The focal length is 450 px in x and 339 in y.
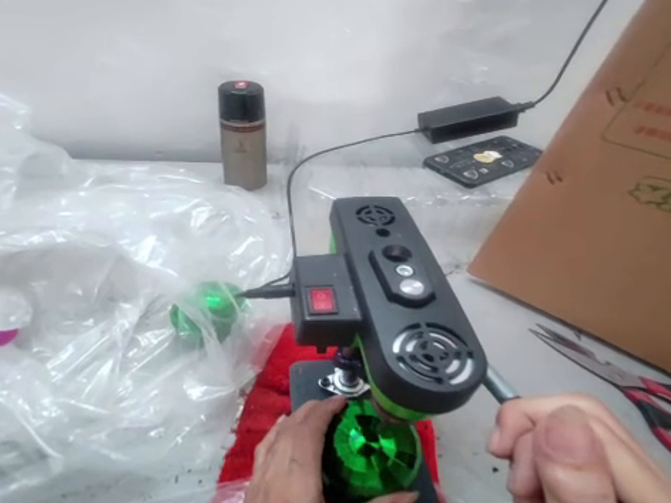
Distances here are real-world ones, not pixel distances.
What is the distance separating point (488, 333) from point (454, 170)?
9.24 inches

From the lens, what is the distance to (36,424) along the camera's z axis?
327 millimetres

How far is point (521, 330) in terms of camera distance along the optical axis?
0.51 meters

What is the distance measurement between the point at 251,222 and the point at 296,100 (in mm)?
337

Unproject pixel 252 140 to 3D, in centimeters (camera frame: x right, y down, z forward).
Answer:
(-11.6, -20.5, 59.1)

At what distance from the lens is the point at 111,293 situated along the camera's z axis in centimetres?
49.3

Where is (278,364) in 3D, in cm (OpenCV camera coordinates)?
(-5.4, 13.6, 44.0)

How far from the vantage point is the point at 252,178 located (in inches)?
25.23

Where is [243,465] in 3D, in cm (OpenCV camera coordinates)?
(-7.3, 21.5, 38.1)

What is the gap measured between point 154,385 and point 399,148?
0.44 metres

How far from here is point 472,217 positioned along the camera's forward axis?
20.40 inches

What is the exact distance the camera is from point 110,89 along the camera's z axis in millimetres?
619

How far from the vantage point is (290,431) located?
0.34 m

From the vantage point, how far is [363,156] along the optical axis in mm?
537

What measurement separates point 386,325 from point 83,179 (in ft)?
1.76

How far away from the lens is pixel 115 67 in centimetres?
58.9
